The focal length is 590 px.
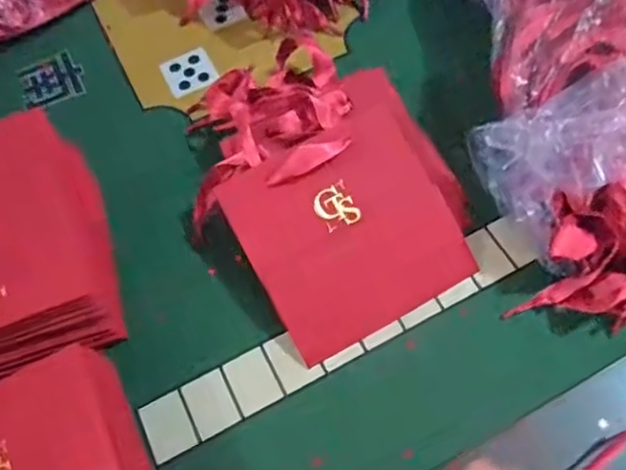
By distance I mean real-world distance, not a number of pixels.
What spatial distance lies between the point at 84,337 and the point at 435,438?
24.2cm

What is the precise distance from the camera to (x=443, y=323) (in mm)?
410

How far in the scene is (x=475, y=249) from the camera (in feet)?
1.417

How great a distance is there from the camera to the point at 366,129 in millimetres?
425

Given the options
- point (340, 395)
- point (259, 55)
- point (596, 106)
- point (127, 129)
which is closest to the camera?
point (596, 106)

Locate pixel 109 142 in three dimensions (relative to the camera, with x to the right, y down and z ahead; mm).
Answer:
(-209, -94, 602)

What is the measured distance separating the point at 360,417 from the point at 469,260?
5.24 inches

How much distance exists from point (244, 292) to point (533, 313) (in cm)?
20.5

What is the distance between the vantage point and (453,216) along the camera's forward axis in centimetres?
41.5

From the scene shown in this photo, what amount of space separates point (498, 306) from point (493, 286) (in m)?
0.015

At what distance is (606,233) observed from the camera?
38.4cm

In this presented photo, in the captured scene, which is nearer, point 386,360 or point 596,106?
point 596,106

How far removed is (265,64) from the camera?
517mm

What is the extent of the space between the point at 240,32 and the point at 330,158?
0.195 meters

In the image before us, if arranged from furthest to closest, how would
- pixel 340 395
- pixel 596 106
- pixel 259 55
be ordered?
pixel 259 55 > pixel 340 395 > pixel 596 106

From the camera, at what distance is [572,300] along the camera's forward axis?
0.385 meters

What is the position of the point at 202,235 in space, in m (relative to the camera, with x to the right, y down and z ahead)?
(-0.082, 0.000, 0.438)

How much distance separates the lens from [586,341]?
0.395 metres

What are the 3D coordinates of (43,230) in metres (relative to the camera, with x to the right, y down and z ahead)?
(-0.188, -0.003, 0.410)

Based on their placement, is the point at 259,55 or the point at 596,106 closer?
the point at 596,106

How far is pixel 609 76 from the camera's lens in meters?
0.339

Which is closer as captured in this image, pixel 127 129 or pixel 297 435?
pixel 297 435

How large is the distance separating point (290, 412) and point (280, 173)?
16.2cm
